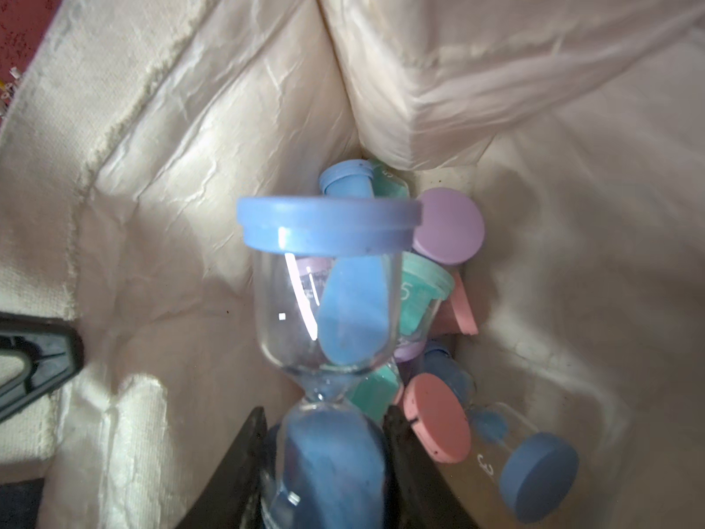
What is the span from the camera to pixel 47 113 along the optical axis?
80 millimetres

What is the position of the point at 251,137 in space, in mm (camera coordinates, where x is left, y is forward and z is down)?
(46, 128, -53)

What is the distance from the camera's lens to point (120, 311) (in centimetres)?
11.7

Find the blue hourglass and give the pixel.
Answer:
(328,316)

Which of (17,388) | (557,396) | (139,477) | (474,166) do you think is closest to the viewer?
(17,388)

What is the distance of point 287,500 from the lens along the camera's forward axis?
0.071 meters

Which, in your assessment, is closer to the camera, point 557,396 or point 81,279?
point 81,279

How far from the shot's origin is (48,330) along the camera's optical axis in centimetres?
9.4

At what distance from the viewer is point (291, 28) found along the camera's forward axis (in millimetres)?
112

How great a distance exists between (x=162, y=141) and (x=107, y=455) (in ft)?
0.393

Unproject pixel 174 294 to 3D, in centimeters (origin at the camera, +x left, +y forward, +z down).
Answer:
(8.9, 13.9, 1.4)

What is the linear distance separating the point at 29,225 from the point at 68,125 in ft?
0.113

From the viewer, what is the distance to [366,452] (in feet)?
0.255

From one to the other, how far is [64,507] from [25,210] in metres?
0.107

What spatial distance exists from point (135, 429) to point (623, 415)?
0.792ft

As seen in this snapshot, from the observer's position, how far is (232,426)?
0.516 feet

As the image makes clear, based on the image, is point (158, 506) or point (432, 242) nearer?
point (158, 506)

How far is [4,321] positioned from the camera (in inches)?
3.50
